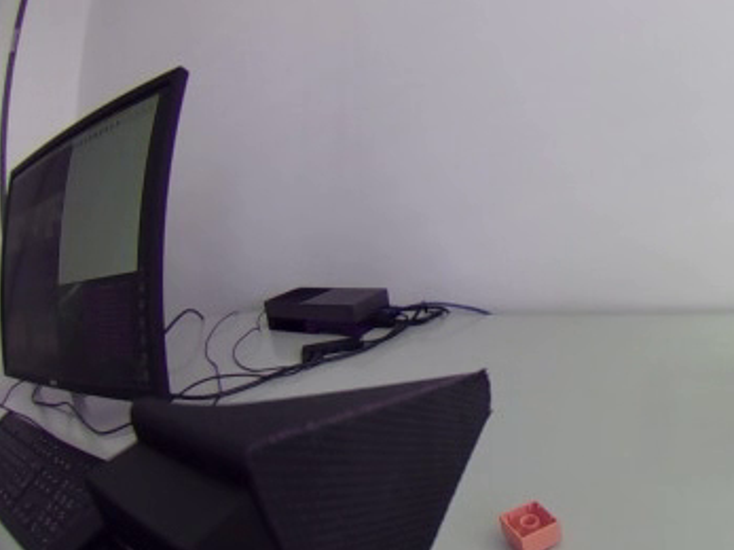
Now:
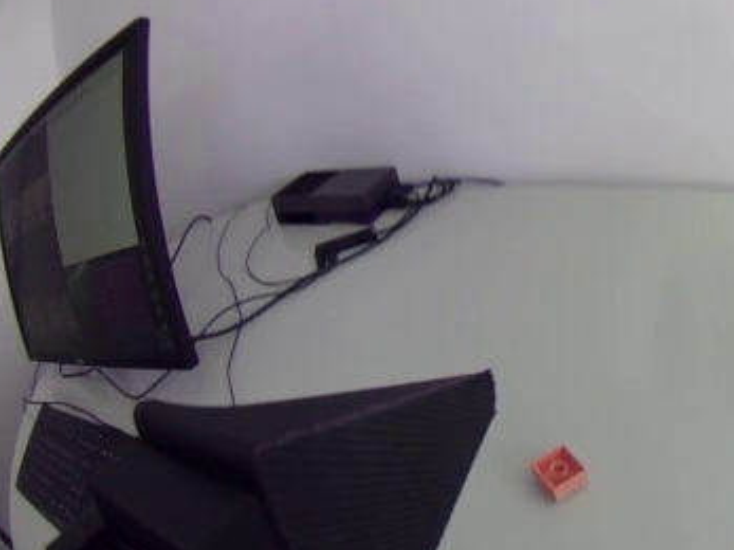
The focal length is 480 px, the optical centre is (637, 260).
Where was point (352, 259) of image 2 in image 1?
[337, 359]
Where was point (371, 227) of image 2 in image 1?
[358, 338]
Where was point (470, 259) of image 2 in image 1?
[454, 365]
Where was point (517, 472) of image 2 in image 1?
[485, 532]
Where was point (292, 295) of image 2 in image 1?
[276, 379]
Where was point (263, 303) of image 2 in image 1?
[245, 382]
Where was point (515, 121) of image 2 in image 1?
[503, 250]
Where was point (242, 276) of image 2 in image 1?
[227, 361]
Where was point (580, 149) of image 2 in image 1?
[565, 277]
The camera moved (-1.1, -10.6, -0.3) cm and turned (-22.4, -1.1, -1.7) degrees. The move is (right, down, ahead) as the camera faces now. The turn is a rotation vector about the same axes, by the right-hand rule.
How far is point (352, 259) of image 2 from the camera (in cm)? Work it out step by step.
Match in image 1: (337, 359)
Lens distortion: too large to triangulate
Estimated depth ≈ 62.1 cm
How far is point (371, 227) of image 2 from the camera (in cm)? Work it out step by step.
Match in image 1: (358, 338)
Lens distortion: too large to triangulate
Estimated depth ≈ 70.0 cm
